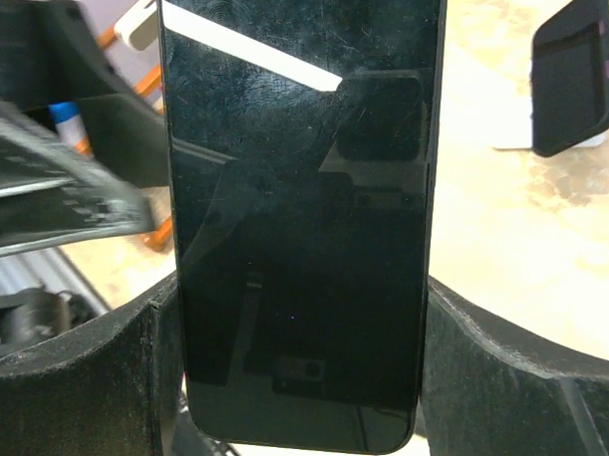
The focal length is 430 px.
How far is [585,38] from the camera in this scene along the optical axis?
0.376m

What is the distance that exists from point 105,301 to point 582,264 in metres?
0.558

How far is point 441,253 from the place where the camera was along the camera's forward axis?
1.482 ft

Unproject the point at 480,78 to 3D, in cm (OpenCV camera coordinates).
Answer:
(21.4, -18.1, 52.3)

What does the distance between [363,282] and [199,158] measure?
5.5 cm

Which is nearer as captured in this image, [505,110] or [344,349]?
[344,349]

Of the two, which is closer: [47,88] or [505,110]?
[47,88]

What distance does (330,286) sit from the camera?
119 mm

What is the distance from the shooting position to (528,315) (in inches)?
15.76

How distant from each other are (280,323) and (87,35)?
0.194 m

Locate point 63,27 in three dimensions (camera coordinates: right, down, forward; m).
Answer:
(-0.120, -0.100, 0.215)

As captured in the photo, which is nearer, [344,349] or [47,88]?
[344,349]

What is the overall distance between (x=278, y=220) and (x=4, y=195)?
11.5 centimetres

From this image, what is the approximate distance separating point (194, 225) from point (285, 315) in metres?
0.036

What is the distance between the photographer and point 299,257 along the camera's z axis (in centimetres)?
11.8

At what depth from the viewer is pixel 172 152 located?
0.116 meters

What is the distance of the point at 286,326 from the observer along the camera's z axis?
0.123 meters

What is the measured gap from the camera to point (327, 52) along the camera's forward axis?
10.5cm

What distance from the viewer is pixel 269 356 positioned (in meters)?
0.125

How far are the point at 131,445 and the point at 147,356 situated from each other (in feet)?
0.062

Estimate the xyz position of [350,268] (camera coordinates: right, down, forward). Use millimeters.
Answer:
(12, 11, 117)

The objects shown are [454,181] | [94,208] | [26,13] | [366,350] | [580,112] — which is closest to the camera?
[366,350]

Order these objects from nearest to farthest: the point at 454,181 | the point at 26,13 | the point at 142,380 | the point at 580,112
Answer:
the point at 142,380, the point at 26,13, the point at 580,112, the point at 454,181
